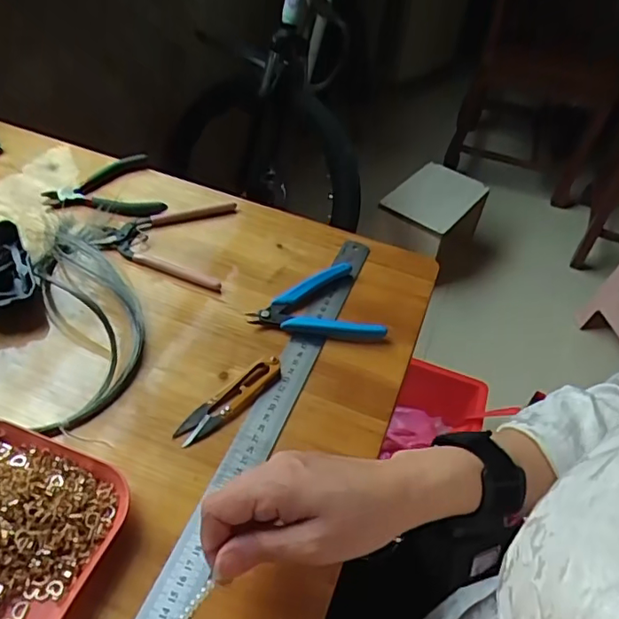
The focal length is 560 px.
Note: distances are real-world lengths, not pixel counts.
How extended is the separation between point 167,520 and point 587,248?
5.077 feet

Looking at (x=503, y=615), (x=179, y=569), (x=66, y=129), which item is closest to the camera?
(x=503, y=615)

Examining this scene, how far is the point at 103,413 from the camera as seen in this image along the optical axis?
1.393 ft

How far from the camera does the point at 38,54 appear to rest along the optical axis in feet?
4.477

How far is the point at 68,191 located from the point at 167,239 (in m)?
0.130

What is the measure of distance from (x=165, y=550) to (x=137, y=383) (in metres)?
0.136

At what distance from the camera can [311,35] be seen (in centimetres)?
174.3

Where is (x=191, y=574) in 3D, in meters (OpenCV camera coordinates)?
(-0.075, 0.167, 0.352)

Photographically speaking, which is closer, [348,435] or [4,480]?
[4,480]

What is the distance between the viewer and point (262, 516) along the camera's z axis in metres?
0.315

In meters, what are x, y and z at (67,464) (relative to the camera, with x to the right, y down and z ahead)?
(-0.164, 0.105, 0.381)

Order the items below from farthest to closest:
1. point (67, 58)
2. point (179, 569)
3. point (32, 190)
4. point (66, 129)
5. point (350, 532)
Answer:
point (66, 129) → point (67, 58) → point (32, 190) → point (179, 569) → point (350, 532)

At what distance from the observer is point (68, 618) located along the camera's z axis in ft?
1.071

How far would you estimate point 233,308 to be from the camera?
20.27 inches

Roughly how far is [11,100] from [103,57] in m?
0.362

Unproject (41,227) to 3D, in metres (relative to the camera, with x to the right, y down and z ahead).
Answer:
(-0.275, -0.084, 0.573)

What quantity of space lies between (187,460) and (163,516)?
4.3cm

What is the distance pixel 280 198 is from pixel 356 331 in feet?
3.494

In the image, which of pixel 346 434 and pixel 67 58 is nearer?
pixel 346 434

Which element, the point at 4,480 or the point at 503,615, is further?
the point at 4,480

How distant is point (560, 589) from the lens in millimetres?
209

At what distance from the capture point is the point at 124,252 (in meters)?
0.551

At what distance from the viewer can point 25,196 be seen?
0.600 metres
